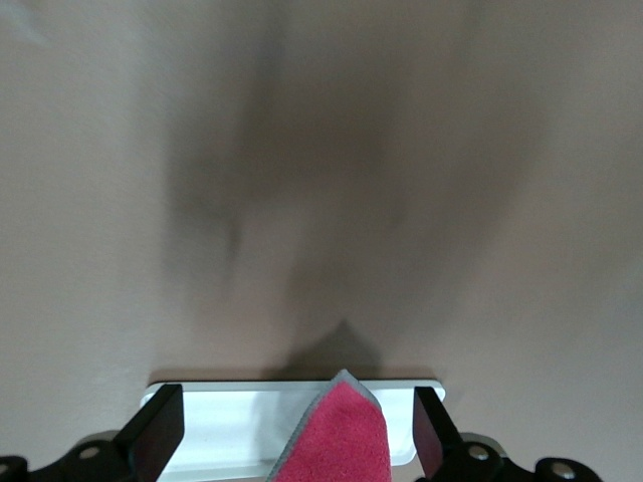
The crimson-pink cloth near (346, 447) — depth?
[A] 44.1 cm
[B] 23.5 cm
[B] 23.5 cm
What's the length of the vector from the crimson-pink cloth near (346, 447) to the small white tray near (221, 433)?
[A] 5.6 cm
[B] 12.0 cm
[B] 12.0 cm
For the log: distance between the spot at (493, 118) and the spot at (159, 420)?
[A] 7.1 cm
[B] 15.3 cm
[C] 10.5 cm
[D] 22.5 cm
[D] 22.5 cm
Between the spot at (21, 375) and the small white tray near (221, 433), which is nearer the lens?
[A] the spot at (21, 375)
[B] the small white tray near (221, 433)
[A] the spot at (21, 375)
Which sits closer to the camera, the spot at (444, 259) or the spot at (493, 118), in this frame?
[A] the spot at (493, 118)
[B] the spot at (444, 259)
[A] the spot at (493, 118)
